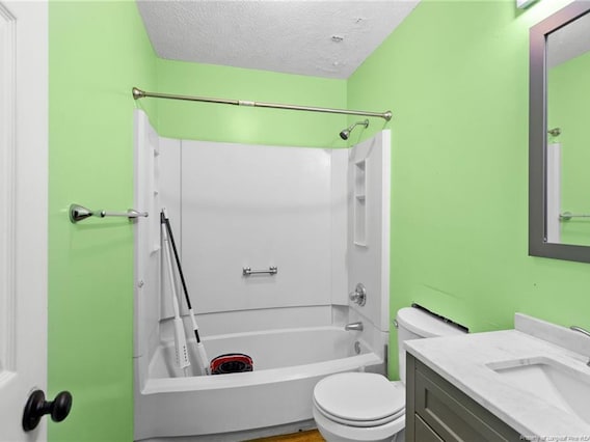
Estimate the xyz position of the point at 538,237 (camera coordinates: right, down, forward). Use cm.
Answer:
(84, 5, 106)

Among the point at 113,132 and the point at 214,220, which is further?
the point at 214,220

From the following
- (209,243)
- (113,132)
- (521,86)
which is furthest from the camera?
(209,243)

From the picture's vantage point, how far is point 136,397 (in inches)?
65.5

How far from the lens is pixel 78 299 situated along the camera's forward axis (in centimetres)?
103

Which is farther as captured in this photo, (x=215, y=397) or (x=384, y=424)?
(x=215, y=397)

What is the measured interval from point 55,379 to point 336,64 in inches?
98.9

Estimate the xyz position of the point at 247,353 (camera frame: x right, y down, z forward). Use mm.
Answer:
(-373, 1055, 2492)

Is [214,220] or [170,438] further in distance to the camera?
[214,220]

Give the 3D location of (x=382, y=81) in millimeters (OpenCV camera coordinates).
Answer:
(606, -962, 2136)

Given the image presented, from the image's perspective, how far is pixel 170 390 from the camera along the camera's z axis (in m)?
1.70

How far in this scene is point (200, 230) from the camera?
2.46 meters

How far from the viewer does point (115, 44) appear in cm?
139

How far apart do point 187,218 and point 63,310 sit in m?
1.54

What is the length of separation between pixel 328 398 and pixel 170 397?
0.87 meters

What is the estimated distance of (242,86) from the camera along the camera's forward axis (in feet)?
8.43

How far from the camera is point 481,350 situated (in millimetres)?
971

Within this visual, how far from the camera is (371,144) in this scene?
219 centimetres

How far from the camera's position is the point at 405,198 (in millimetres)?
1875

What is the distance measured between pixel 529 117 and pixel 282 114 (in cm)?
190

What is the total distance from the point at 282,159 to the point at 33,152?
2064mm

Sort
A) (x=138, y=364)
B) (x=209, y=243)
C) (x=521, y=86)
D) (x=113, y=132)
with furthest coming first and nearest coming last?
(x=209, y=243), (x=138, y=364), (x=113, y=132), (x=521, y=86)

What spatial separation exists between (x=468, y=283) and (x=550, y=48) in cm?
93
